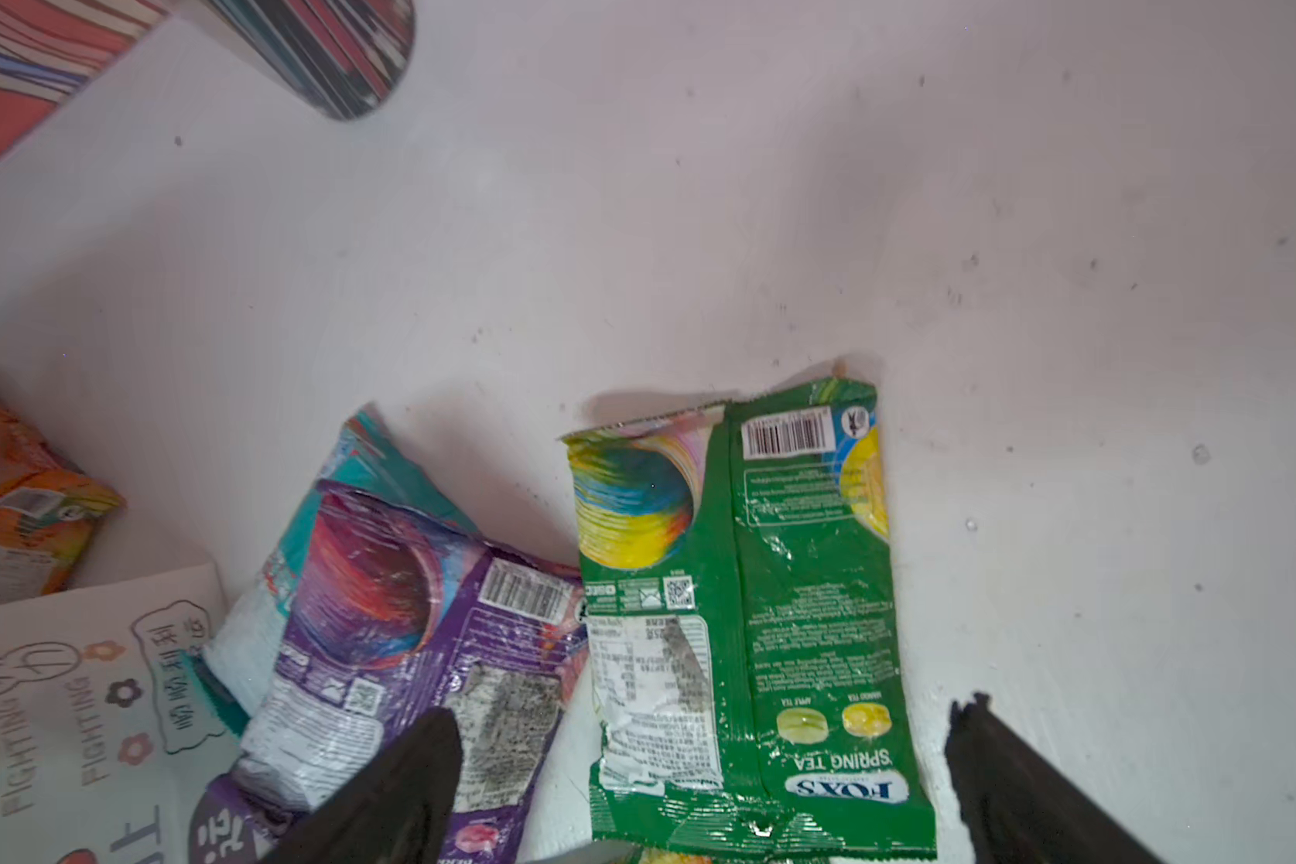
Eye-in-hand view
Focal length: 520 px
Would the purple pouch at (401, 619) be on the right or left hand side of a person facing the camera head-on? right
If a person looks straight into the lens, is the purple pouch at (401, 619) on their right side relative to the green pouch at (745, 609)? yes
